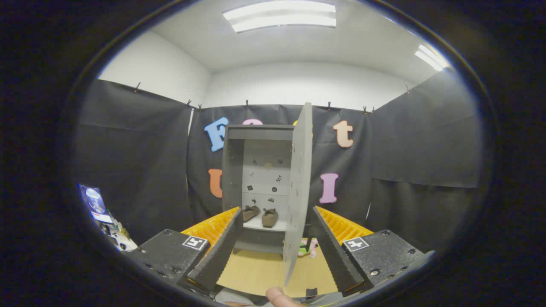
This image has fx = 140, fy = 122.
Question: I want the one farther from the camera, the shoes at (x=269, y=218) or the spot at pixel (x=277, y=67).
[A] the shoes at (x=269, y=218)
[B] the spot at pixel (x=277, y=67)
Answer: [B]

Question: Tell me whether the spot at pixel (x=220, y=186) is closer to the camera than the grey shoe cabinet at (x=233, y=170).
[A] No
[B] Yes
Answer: [A]

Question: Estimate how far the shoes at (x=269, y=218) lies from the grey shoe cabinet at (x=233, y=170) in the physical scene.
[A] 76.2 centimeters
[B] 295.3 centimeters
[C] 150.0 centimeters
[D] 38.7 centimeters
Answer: [D]

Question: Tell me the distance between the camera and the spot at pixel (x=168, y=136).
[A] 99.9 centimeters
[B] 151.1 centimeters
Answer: [A]

